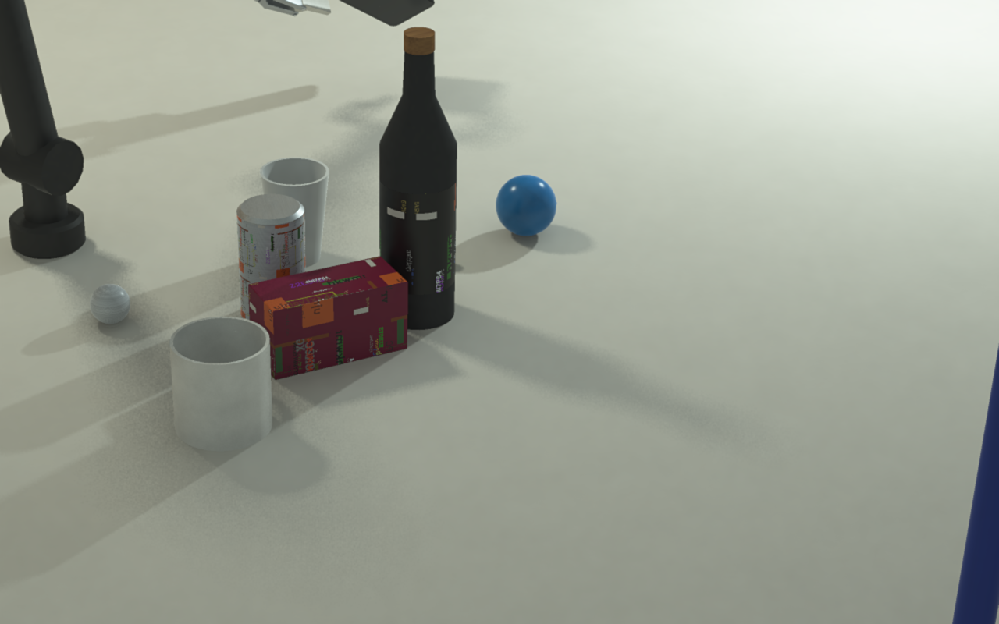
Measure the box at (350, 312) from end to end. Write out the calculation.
True size ≈ 14.3 cm
Opposite edges: (267, 330), (406, 300)
Size in the image = √((406 − 267)² + (330 − 300)²) = 142 px
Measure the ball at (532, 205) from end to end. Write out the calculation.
True size ≈ 6.5 cm
Opposite edges: (495, 205), (556, 205)
Size in the image = 556 − 495 = 61 px
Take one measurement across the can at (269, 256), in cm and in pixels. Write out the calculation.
True size ≈ 6.5 cm
Opposite edges: (238, 257), (304, 255)
Size in the image = √((304 − 238)² + (257 − 255)²) = 66 px
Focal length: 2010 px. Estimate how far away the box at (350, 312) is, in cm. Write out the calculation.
Depth = focal length × true size / size in the image = 2010 × 14.3 / 142 = 202.4 cm
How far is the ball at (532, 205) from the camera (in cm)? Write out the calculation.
Depth = focal length × true size / size in the image = 2010 × 6.5 / 61 = 214.2 cm
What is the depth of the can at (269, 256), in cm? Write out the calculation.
Depth = focal length × true size / size in the image = 2010 × 6.5 / 66 = 198.0 cm
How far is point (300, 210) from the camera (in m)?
1.97
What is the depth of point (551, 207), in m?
2.17
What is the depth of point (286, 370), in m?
1.92
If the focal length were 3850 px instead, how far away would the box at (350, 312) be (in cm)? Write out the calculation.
Depth = focal length × true size / size in the image = 3850 × 14.3 / 142 = 387.7 cm
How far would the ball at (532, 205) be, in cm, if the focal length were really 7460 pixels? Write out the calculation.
Depth = focal length × true size / size in the image = 7460 × 6.5 / 61 = 794.9 cm
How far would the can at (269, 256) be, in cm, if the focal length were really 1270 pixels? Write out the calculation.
Depth = focal length × true size / size in the image = 1270 × 6.5 / 66 = 125.1 cm
